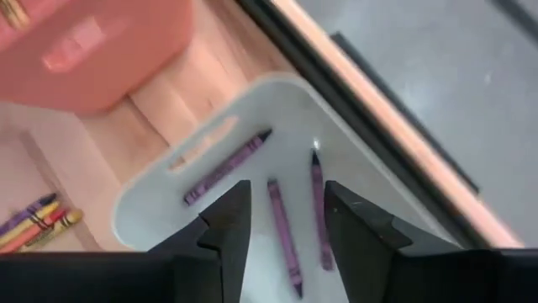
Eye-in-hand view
Distance between end-effector fingertips and the yellow crayon at pixel (x=71, y=218)?

The yellow crayon at pixel (x=71, y=218) is 0.218 m away.

Tell the distance of the fingers tips to the orange bin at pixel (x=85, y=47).

I'd put it at 0.160 m.

